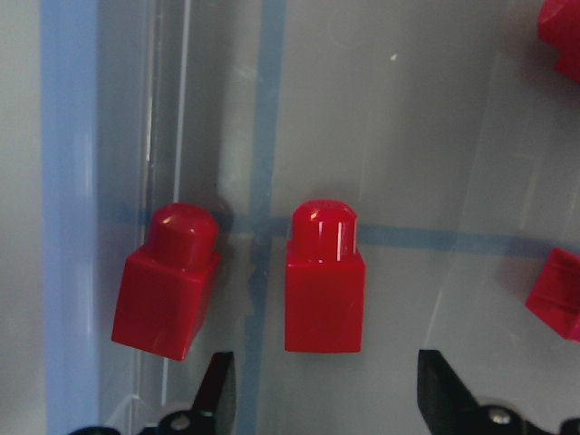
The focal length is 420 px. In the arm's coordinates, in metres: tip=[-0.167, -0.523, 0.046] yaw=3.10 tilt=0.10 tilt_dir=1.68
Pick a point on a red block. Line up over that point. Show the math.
Red block: pixel (169, 274)
Spot straight below the gripper: (323, 361)
Offset right in the image ≈ -0.058 m
Offset up in the image ≈ 0.038 m
Image right, in the arm's axes = (cos(yaw), sin(yaw)) = (cos(3.10), sin(3.10)) = (-0.999, 0.042)
Image up, in the arm's axes = (-sin(yaw), cos(yaw)) = (-0.042, -0.999)
Move = offset right × image right + offset up × image up = -0.058 × (-0.999, 0.042) + 0.038 × (-0.042, -0.999) = (0.056, -0.040) m
Target = tip + move = (-0.167, -0.523) + (0.056, -0.040) = (-0.111, -0.563) m
Length of the move = √(0.056² + (-0.040)²) = 0.069 m
Lined up to begin with (within 0.02 m)? 0.069 ≥ 0.02, so no
